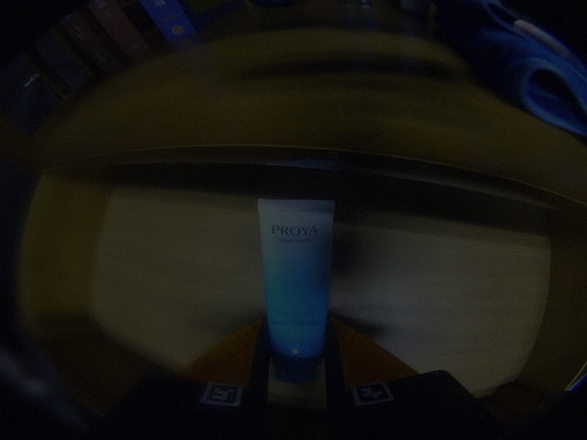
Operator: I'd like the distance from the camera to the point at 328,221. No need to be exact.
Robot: ~0.11 meters.
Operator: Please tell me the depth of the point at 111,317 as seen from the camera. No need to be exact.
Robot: ~0.19 meters.
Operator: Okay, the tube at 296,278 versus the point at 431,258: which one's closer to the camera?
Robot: The tube at 296,278.
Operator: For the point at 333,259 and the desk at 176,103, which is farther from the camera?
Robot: The point at 333,259.
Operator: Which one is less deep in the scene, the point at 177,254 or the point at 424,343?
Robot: The point at 424,343.
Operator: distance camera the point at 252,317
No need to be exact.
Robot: ~0.17 meters.
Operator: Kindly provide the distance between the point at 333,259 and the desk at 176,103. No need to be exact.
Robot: ~0.15 meters.
